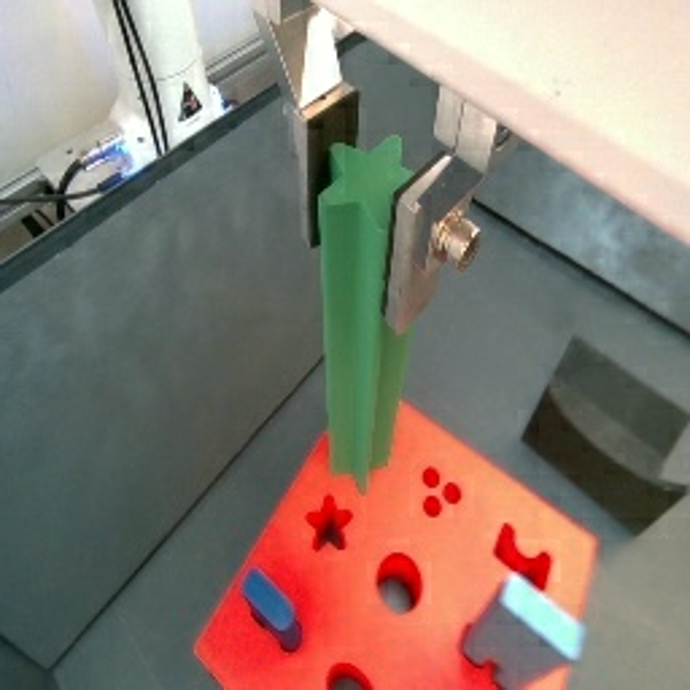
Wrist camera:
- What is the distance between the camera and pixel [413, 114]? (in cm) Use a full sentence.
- The distance from the camera to pixel [413, 114] is 56.2 centimetres.
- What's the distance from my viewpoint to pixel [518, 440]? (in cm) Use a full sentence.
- Seen from the camera, pixel [518, 440] lies at a depth of 44.0 centimetres.
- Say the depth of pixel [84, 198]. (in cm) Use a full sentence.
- Looking through the camera, pixel [84, 198] is about 59.7 centimetres away.
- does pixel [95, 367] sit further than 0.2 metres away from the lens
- yes
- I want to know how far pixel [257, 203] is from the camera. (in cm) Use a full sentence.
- Pixel [257, 203] has a depth from the camera of 44.6 centimetres.
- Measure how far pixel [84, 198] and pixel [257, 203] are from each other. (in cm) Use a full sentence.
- Pixel [257, 203] lies at a distance from pixel [84, 198] of about 31.8 centimetres.
